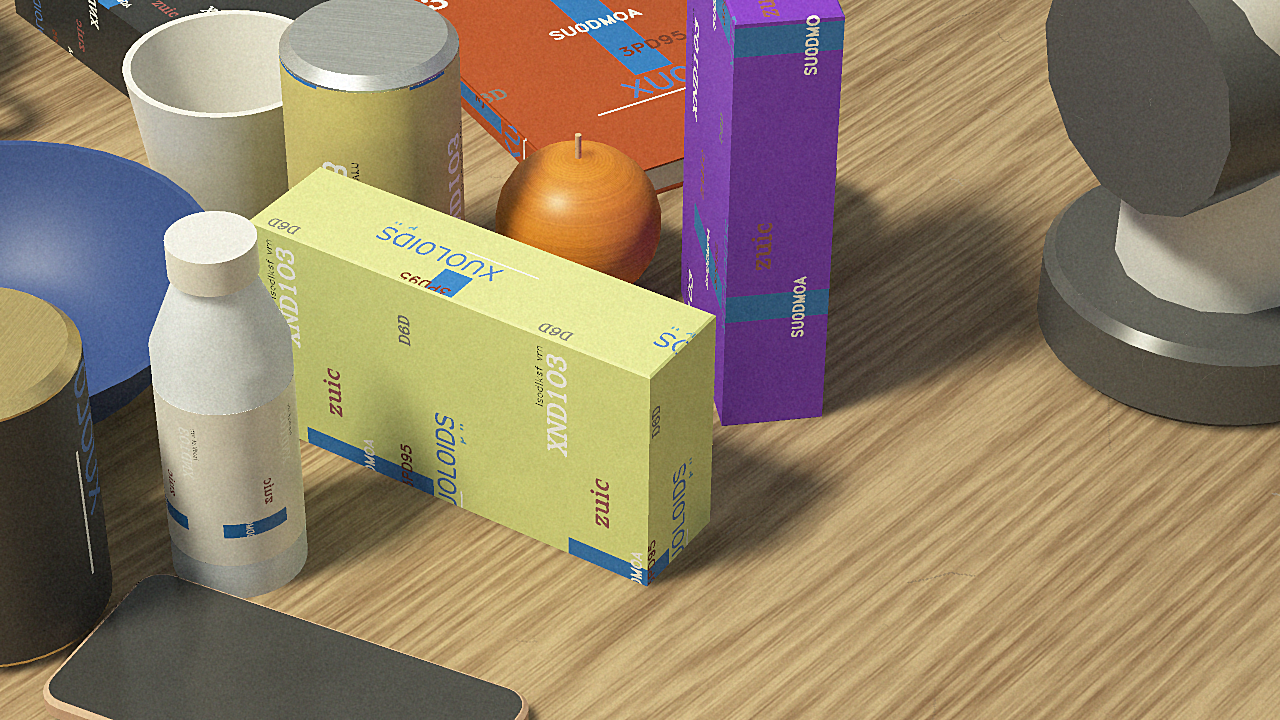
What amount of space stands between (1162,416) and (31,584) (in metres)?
0.418

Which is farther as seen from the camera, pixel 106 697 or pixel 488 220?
pixel 488 220

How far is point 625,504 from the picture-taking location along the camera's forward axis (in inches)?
40.08

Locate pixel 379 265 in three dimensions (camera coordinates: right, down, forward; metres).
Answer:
(-0.090, -0.033, 1.028)

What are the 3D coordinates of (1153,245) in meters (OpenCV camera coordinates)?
(0.190, -0.042, 1.106)

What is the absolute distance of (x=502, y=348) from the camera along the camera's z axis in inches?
39.81

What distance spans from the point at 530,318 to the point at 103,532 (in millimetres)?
161

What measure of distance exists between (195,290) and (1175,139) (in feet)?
1.136

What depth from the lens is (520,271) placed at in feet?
3.367

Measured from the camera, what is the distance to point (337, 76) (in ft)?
3.514

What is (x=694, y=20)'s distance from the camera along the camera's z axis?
3.554 ft

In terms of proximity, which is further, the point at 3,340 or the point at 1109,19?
the point at 1109,19

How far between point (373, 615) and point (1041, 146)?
0.396 meters

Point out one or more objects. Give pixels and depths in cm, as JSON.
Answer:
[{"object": "phone", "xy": [252, 667], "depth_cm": 98.9}, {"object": "box", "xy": [495, 373], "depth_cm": 102.0}]

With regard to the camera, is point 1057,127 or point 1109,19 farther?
point 1057,127

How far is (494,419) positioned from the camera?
1032 mm

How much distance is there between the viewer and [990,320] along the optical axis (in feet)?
3.811

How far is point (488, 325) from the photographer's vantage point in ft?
3.311
